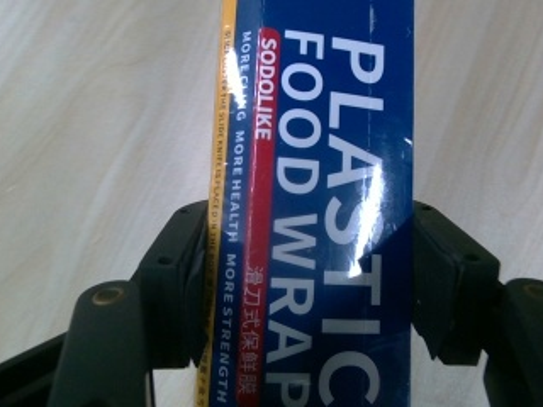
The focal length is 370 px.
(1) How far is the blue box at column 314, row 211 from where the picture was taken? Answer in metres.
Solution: 0.083 metres
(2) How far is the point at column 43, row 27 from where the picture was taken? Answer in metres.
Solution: 0.160 metres
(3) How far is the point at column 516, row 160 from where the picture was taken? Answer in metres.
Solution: 0.161 metres
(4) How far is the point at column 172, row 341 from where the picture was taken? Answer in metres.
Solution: 0.071 metres
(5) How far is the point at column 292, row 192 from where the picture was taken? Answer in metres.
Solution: 0.083 metres
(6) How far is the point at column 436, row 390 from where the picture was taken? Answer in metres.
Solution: 0.145 metres
